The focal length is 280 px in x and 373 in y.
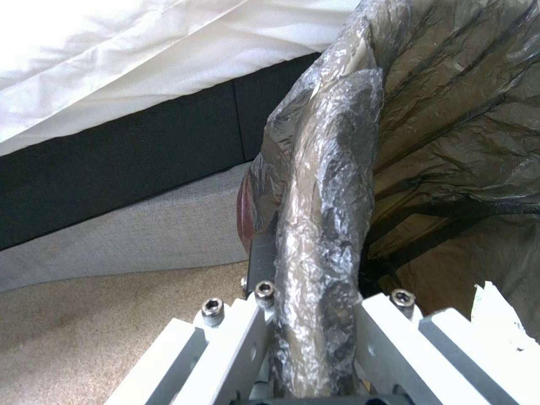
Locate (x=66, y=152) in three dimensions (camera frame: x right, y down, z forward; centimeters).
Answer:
(-29.6, -6.0, 39.4)

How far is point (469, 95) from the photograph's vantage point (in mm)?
188

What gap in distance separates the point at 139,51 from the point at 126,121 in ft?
0.374

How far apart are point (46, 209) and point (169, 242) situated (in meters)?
0.200

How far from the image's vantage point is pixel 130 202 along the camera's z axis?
0.475m

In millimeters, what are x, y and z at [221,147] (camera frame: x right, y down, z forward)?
(-78, -75, 457)

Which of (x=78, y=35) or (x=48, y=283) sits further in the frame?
(x=48, y=283)

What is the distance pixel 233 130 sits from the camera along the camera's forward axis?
44.4 cm

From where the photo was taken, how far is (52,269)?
1.776 ft

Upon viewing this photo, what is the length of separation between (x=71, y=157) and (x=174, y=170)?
5.79 inches

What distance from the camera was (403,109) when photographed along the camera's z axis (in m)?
0.192

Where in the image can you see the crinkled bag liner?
(332, 225)

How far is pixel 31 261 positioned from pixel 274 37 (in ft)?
1.813

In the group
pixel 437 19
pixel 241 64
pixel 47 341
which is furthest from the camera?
pixel 47 341

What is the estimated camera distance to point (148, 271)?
1.912 feet

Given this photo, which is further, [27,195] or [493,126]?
[27,195]

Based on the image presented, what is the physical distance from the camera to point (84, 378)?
472mm

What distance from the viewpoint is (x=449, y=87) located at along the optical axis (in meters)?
0.184
